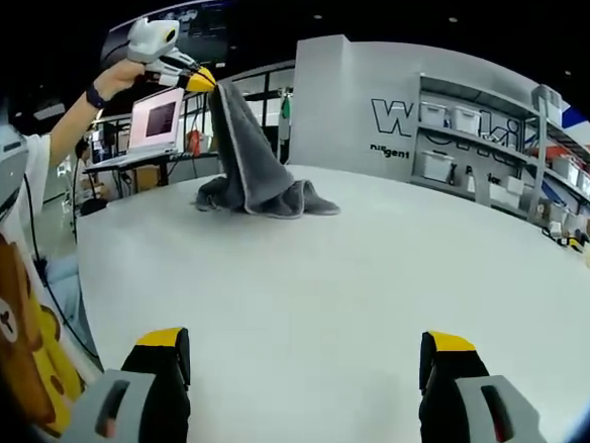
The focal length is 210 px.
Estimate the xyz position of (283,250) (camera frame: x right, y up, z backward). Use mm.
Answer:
(-16, -39, -285)

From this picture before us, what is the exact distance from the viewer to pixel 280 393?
0.103m

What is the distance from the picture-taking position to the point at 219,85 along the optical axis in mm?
277

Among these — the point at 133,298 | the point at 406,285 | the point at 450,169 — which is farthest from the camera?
the point at 450,169

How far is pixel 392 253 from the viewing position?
28.5 cm

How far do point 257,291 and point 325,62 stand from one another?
10.345 feet

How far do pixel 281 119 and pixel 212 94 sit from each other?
2.504 metres

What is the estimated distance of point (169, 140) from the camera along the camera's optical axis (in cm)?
62.8

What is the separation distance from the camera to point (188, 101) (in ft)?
15.441

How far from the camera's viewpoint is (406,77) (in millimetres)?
2046

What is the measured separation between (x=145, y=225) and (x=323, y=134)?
2.760 metres

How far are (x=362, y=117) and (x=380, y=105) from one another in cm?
31.2

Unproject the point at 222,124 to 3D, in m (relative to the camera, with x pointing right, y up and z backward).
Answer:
(-0.118, 0.157, -0.306)

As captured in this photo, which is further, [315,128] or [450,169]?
[315,128]

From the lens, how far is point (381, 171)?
2632 millimetres

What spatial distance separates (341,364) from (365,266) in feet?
0.480

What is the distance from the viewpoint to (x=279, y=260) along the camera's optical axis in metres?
0.261

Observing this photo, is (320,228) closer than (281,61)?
Yes

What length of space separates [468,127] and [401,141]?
3.444ft

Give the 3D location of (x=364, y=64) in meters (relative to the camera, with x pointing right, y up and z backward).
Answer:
(0.920, 2.209, -2.257)

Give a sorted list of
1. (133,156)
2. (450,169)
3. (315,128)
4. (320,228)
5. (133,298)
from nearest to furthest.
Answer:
(133,298) → (320,228) → (133,156) → (450,169) → (315,128)

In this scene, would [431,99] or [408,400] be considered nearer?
[408,400]

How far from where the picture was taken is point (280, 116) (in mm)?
2515
